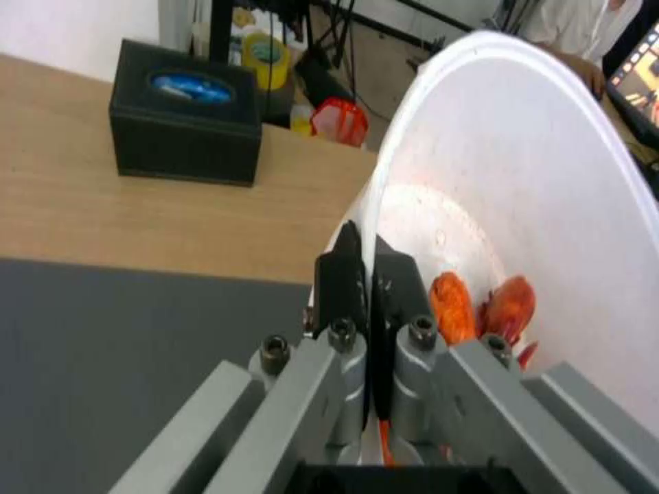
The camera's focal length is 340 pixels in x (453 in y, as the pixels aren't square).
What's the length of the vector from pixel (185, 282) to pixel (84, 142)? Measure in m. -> 0.233
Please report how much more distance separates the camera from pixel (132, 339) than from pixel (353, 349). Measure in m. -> 0.309
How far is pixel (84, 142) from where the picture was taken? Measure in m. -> 0.498
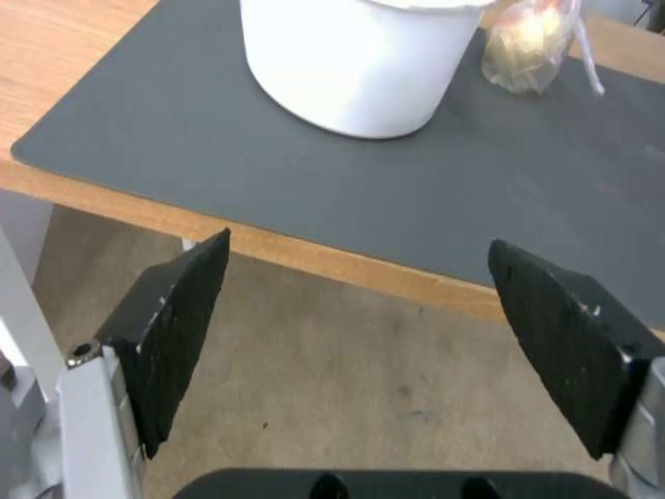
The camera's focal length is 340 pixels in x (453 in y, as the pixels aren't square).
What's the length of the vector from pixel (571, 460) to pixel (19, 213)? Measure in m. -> 1.628
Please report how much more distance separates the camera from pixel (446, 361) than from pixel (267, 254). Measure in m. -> 0.839
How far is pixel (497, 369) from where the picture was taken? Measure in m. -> 1.081
